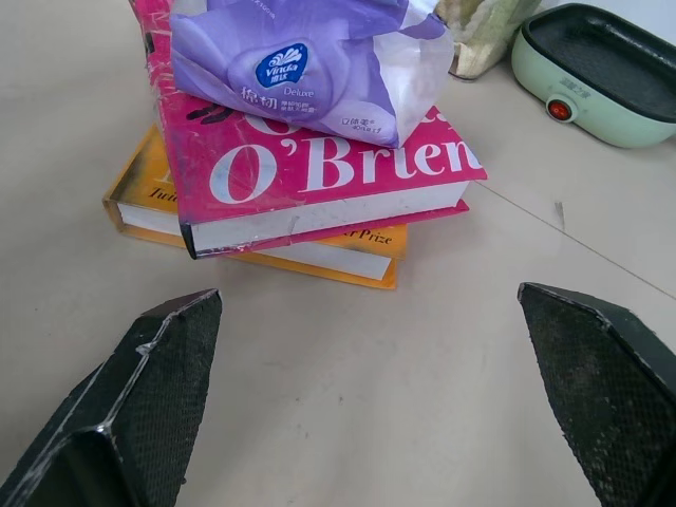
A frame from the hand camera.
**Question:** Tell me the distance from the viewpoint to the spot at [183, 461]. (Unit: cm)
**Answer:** The estimated depth of the spot at [183, 461] from the camera is 7.5 cm.

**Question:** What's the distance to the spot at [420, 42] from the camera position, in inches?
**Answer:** Looking through the camera, the spot at [420, 42] is about 7.3 in away.

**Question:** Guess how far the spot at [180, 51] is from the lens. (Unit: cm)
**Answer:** Seen from the camera, the spot at [180, 51] lies at a depth of 19.3 cm.

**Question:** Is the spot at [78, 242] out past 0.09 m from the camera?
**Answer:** yes

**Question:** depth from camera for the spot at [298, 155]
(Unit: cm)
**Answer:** In this image, the depth of the spot at [298, 155] is roughly 20.1 cm.

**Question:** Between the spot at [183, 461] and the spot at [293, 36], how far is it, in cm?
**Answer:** The spot at [183, 461] lies at a distance from the spot at [293, 36] of about 16.9 cm.

